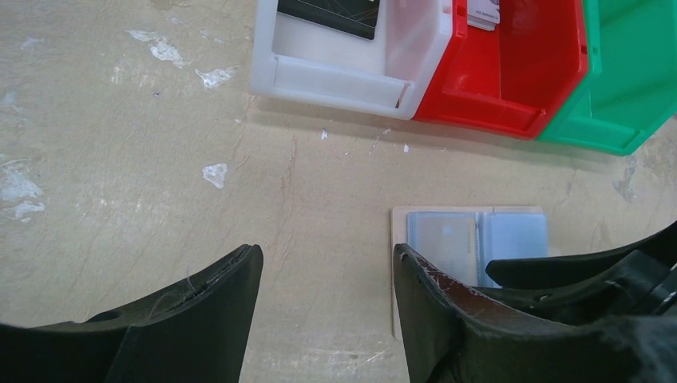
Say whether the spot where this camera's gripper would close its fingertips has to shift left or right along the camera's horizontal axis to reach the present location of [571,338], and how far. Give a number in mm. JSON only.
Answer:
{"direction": "right", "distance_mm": 35}

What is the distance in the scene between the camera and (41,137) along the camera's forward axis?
0.204 meters

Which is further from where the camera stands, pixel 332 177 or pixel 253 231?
pixel 332 177

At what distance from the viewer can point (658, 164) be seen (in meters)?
0.393

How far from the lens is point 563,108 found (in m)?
0.272

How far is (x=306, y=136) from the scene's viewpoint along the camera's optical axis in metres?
0.259

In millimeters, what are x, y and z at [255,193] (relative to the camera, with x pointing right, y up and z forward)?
(-62, 1, 242)

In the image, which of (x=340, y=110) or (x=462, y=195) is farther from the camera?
(x=462, y=195)

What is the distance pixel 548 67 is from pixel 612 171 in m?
0.173

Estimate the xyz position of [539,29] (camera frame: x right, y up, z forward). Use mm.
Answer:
(165, 139, 286)

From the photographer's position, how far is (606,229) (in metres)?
0.354

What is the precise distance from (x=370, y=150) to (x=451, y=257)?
11.0cm

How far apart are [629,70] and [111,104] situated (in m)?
0.446

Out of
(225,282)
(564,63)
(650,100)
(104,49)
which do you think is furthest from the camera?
(650,100)

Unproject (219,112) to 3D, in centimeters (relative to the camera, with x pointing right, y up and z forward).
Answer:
(-8.7, 5.8, 24.0)

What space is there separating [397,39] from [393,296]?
20.2 centimetres

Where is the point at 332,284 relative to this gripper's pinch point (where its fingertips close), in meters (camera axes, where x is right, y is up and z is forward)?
(-0.001, -0.041, 0.105)

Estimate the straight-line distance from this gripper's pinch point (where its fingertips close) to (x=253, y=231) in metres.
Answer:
0.106

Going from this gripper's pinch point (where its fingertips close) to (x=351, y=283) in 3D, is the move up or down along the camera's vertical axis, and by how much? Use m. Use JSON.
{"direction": "down", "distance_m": 0.042}

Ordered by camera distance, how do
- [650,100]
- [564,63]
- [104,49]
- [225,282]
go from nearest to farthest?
[225,282] → [104,49] → [564,63] → [650,100]

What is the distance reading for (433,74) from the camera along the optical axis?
0.233 m

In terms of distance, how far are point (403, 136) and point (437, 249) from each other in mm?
96

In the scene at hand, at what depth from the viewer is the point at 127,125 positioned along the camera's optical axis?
0.220 metres

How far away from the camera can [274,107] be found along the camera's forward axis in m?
0.253

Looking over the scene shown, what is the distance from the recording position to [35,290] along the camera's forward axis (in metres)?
0.195

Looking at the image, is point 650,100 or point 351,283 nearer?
point 351,283

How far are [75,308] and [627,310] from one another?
0.274m
